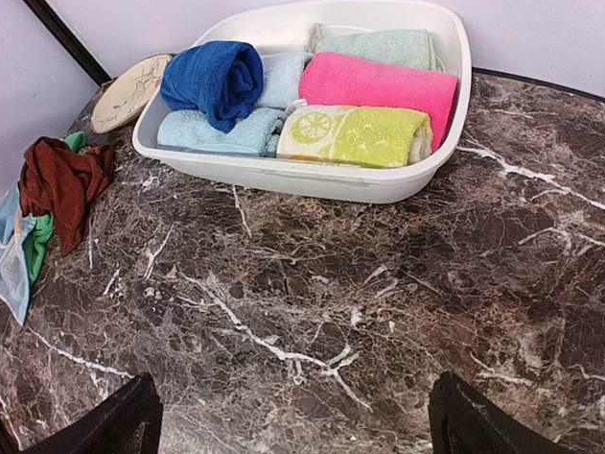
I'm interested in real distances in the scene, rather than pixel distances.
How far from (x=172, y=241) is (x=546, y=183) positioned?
1.321 ft

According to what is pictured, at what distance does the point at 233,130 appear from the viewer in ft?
0.994

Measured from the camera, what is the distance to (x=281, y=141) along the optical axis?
28.6 cm

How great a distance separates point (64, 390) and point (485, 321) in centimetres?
47.1

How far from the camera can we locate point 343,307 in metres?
0.269

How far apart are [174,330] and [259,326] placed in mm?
93

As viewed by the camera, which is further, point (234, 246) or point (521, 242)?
point (234, 246)

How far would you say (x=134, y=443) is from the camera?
2.97 inches

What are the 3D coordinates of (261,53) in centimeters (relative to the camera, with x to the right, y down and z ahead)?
(-5.2, -22.5, 38.4)

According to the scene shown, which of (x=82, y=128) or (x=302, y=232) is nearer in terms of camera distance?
(x=302, y=232)

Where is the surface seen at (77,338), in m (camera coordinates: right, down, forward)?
(-0.285, 0.141, 0.333)

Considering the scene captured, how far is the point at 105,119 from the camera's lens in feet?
1.700

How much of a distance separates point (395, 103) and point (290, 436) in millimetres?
296

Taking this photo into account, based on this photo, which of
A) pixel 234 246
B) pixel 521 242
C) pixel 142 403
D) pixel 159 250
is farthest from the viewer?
pixel 159 250

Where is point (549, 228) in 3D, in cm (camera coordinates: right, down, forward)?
(22.6, 0.1, 24.2)

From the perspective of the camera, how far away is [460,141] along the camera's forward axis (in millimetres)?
307

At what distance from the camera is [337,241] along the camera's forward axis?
29.8 cm

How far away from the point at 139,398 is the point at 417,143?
24.3 cm

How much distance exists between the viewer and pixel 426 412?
0.212m

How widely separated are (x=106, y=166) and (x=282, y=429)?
440mm

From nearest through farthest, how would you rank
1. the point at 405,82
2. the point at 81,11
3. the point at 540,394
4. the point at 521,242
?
the point at 540,394
the point at 521,242
the point at 405,82
the point at 81,11

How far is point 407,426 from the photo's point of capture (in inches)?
8.31
